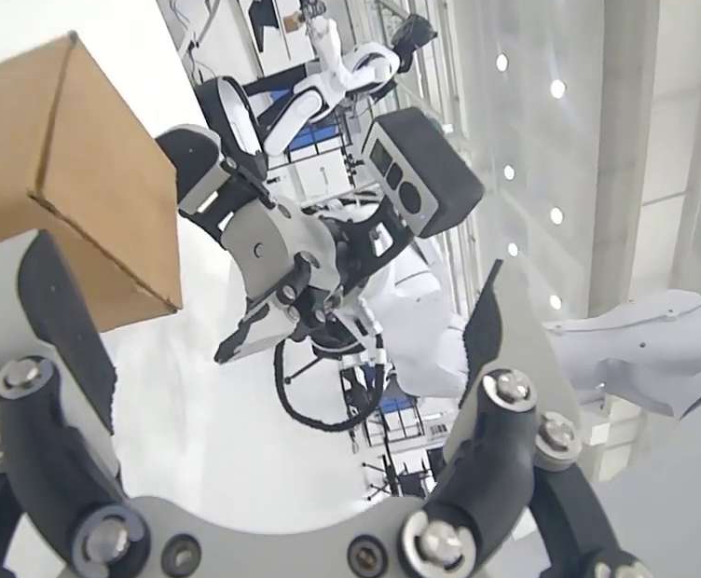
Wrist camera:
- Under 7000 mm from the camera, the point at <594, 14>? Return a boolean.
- True
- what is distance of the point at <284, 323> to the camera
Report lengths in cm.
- 25.5 cm.
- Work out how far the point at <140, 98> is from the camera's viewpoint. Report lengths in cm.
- 38.3 cm.
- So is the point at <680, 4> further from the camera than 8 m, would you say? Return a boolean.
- False
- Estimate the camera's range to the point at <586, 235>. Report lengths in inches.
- 224.9 in.
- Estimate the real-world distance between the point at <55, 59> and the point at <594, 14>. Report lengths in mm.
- 5516 mm.
